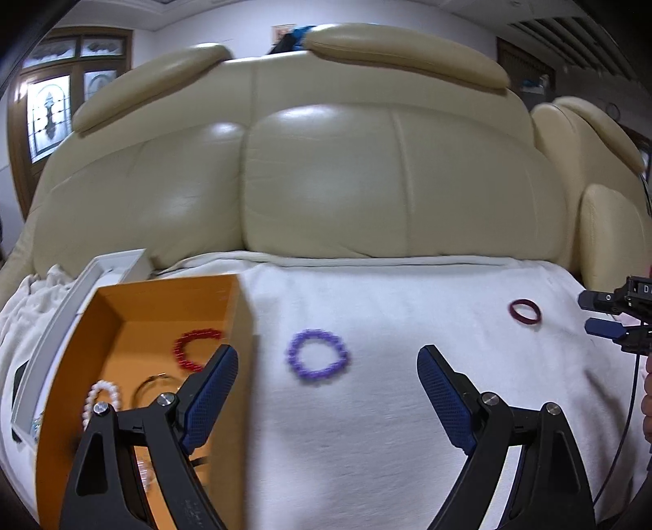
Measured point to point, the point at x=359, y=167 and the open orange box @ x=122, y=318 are 37.7 cm apart.
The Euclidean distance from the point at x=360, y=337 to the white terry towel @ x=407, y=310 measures 6.8 cm.
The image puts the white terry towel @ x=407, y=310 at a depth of 26.7 cm.
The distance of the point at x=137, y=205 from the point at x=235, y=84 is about 32.2 cm.
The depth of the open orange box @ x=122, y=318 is 23.6 cm.
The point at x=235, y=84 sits 38.8 cm from the camera.
